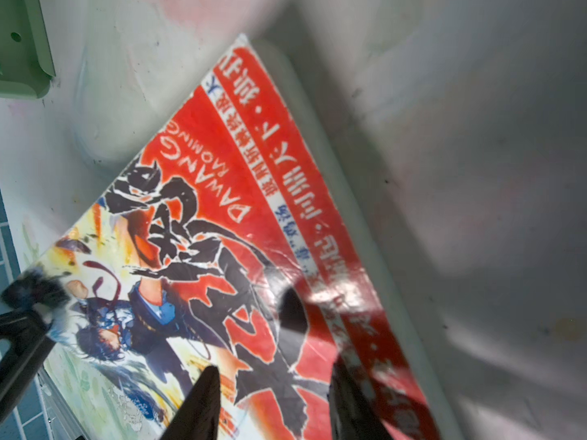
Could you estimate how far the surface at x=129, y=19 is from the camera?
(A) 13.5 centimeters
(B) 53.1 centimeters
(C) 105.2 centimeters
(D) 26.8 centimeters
(A)
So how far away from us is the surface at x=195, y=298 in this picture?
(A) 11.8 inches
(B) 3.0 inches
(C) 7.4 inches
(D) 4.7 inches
(D)
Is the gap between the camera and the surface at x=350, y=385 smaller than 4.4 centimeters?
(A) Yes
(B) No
(B)
